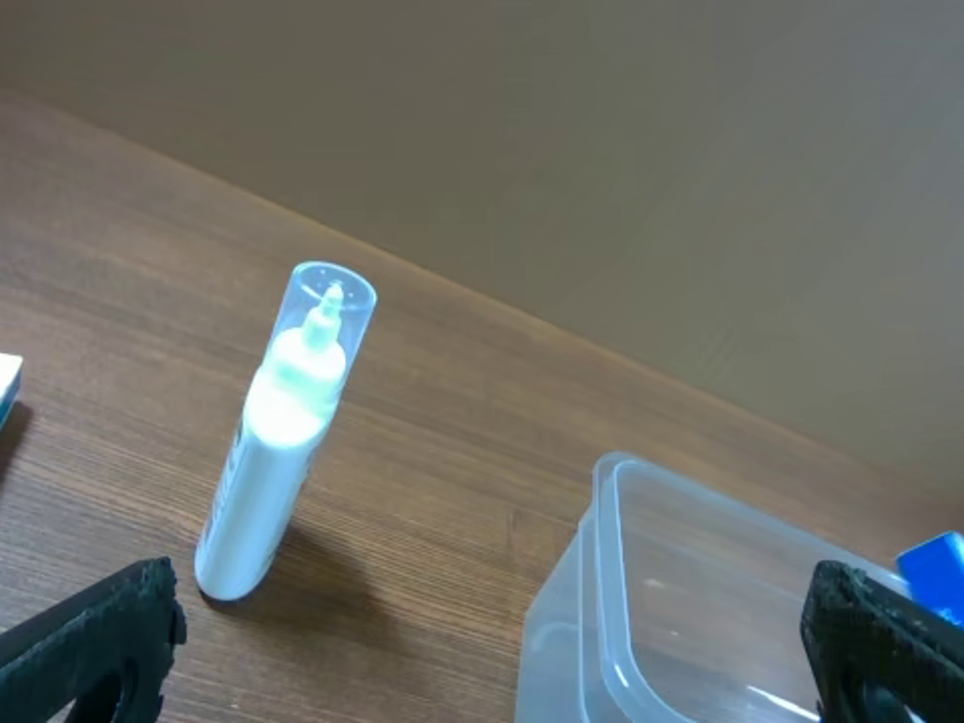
> Which gripper-frame move puts the fingers right at the container near (665,611) (mm)?
Move 84 mm to the right, 179 mm down and 163 mm forward.
> Does the bottle near (326,310) lie left or right of the jaws?
It's left for the bottle near (326,310).
> What is the forward (approach-axis) distance from the jaw tips to the bottle near (326,310) (mm)?
Something like 136 mm.
